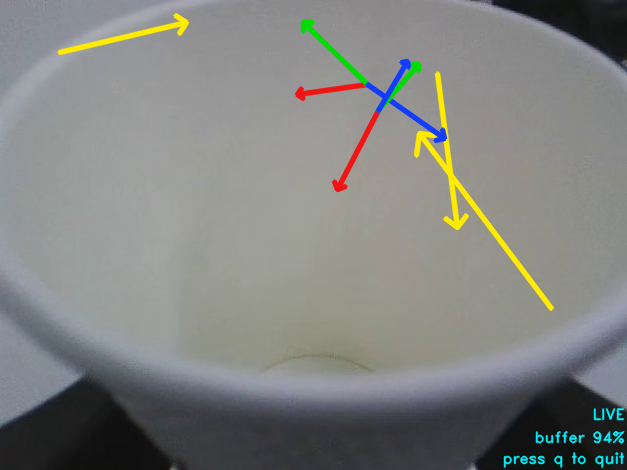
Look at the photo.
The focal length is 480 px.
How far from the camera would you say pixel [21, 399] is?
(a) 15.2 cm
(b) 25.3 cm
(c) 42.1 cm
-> (b) 25.3 cm
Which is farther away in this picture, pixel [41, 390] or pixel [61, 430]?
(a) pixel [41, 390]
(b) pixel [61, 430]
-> (a) pixel [41, 390]
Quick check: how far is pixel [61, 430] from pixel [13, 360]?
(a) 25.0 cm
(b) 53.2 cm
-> (a) 25.0 cm
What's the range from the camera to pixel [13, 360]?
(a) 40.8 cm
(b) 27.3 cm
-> (b) 27.3 cm
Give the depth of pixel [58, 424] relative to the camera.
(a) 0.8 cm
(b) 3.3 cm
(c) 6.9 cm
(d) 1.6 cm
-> (c) 6.9 cm
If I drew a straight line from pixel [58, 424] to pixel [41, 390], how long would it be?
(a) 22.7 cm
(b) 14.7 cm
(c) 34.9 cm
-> (a) 22.7 cm
